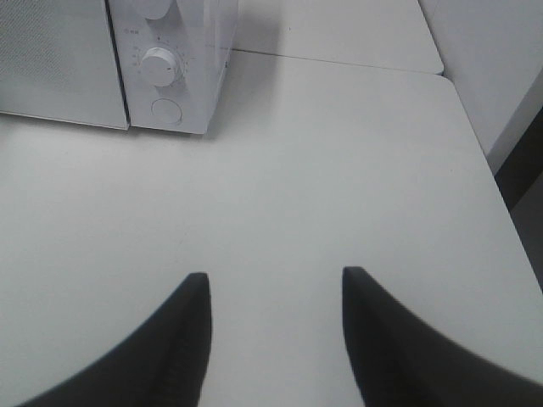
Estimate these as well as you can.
(1) In the tool frame, where vertically is the microwave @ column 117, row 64 compared with the gripper's line of pointing?
A) down: 3.4 centimetres
B) up: 3.4 centimetres
Solution: B
(2) In the tool frame, where vertically is the white dial @ column 159, row 63 compared with the gripper's line of pointing?
A) down: 3.7 centimetres
B) up: 3.7 centimetres
Solution: B
(3) How far ahead of your fingertips is the white dial @ column 159, row 63, counting only the way the gripper faces?
A) 34.8 centimetres
B) 23.5 centimetres
C) 15.9 centimetres
Solution: A
(4) How far laterally do the gripper fingers have to travel to be aligned with the microwave?
A) left: 15.8 centimetres
B) right: 15.8 centimetres
Solution: A
(5) How far should you strafe to line up with the white dial @ column 159, row 63?
A) right: 10.6 centimetres
B) left: 10.6 centimetres
Solution: B
(6) How far to go forward till I'm level with the microwave?
A) 64.7 centimetres
B) 110.1 centimetres
C) 187.6 centimetres
D) 38.0 centimetres
Solution: D
